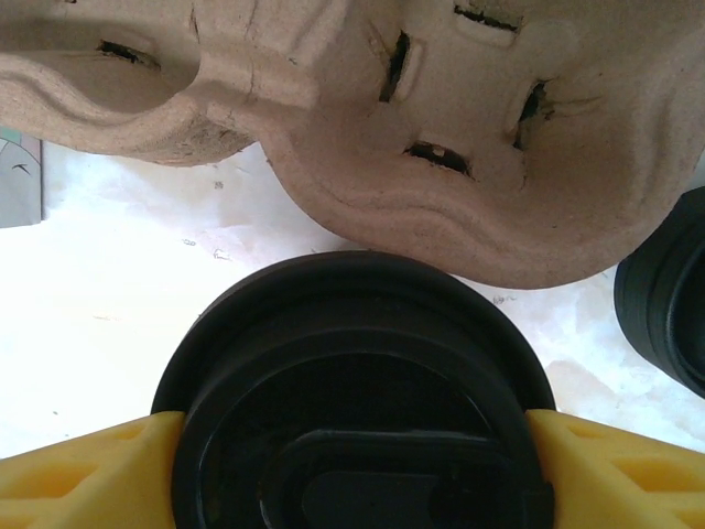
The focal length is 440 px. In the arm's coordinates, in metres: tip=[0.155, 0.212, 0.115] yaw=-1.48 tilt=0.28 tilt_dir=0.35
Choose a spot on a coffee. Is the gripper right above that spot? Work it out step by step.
Coffee: pixel (353, 364)
Spot straight below the gripper: (355, 432)
Gap right in the image: about 0.001 m
Gap up in the image: about 0.020 m
Image right, in the arm's axes = (cos(yaw), sin(yaw)) = (cos(-1.48), sin(-1.48)) = (0.091, -0.996)
Image up, in the arm's axes = (-sin(yaw), cos(yaw)) = (0.996, 0.091)
Move = gap right * image right + gap up * image up = 0.001 * (0.091, -0.996) + 0.020 * (0.996, 0.091) = (0.020, 0.001) m
Target = tip + move = (0.155, 0.212) + (0.020, 0.001) = (0.175, 0.213) m
Length of the move = sqrt(0.020^2 + 0.001^2) = 0.02002 m
Lined up (within 0.02 m)? 0.02002 >= 0.02, so no
